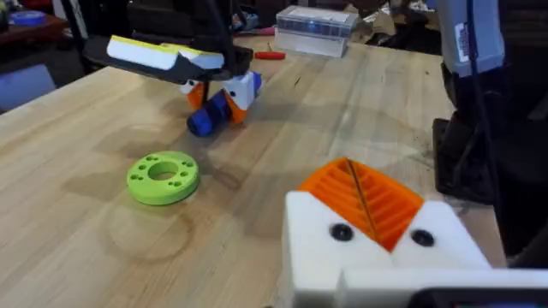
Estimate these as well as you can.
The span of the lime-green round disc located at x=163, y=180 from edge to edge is 9 cm.
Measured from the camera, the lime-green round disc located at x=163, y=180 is 41 cm away.
